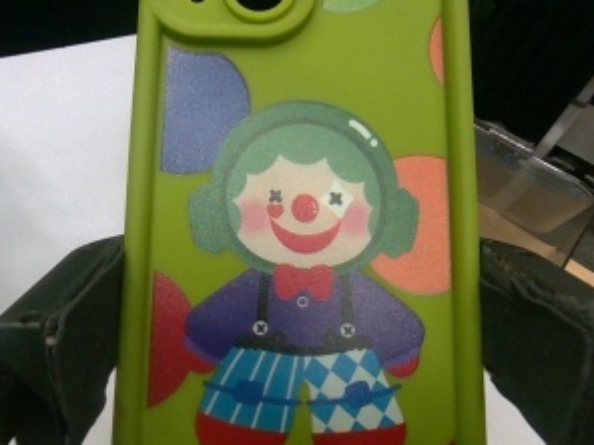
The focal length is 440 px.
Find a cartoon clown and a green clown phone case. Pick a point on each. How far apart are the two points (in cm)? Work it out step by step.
Cartoon clown: at (304, 331), depth ≈ 8.1 cm
Green clown phone case: at (298, 371), depth ≈ 8.0 cm
Gap in the image plane ≈ 0.7 cm
Depth gap = 8.1 - 8.0 = 0.1 cm
Straight-line distance = sqrt(gap in the image plane^2 + depth gap^2) = sqrt(0.7^2 + 0.1^2) = 0.7 cm
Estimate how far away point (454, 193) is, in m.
0.083
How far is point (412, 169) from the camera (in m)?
0.084
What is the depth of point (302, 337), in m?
0.081
